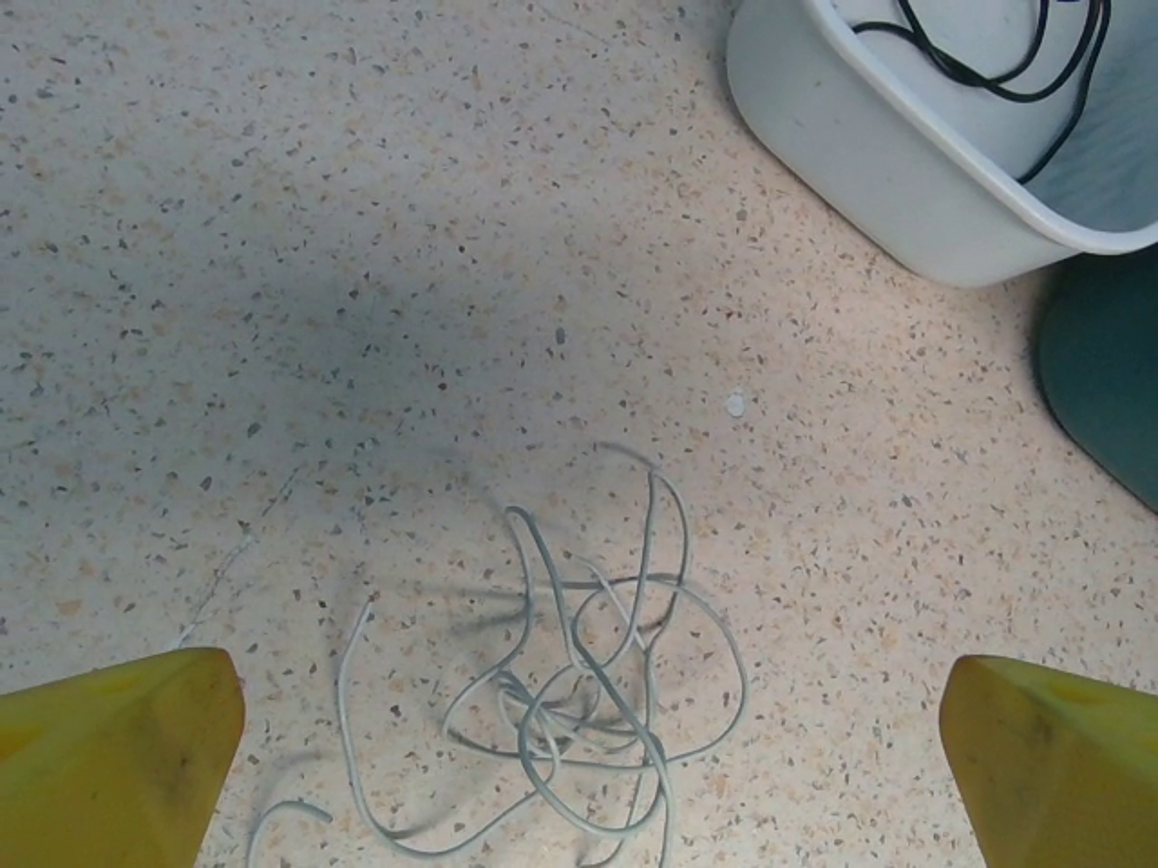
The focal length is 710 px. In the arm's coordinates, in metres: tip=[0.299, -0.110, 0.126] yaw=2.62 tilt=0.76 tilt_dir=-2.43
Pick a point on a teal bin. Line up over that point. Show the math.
Teal bin: pixel (1104, 380)
Where the gripper would land: (469, 642)
Gap right in the picture ≈ 0.211 m
Gap up in the picture ≈ 0.087 m
Picture right, in the arm's axes = (cos(yaw), sin(yaw)) = (cos(2.62), sin(2.62)) = (-0.867, 0.498)
Picture up, in the arm's axes = (-sin(yaw), cos(yaw)) = (-0.498, -0.867)
Move = gap right × picture right + gap up × picture up = 0.211 × (-0.867, 0.498) + 0.087 × (-0.498, -0.867) = (-0.226, 0.030) m
New position = tip + move = (0.299, -0.110) + (-0.226, 0.030) = (0.073, -0.080) m
Distance to move = √((-0.226)² + 0.030²) = 0.228 m
Lined up before moving (within 0.02 m)? 0.228 ≥ 0.02, so no
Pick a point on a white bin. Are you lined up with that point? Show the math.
White bin: pixel (851, 145)
Where the gripper would land: (469, 642)
Gap right in the picture ≈ 0.111 m
Gap up in the picture ≈ 0.155 m
Picture right, in the arm's axes = (cos(yaw), sin(yaw)) = (cos(2.62), sin(2.62)) = (-0.867, 0.498)
Picture up, in the arm's axes = (-sin(yaw), cos(yaw)) = (-0.498, -0.867)
Move = gap right × picture right + gap up × picture up = 0.111 × (-0.867, 0.498) + 0.155 × (-0.498, -0.867) = (-0.173, -0.079) m
New position = tip + move = (0.299, -0.110) + (-0.173, -0.079) = (0.126, -0.189) m
Distance to move = √((-0.173)² + (-0.079)²) = 0.190 m
Lined up (within 0.02 m)? 0.190 ≥ 0.02, so no
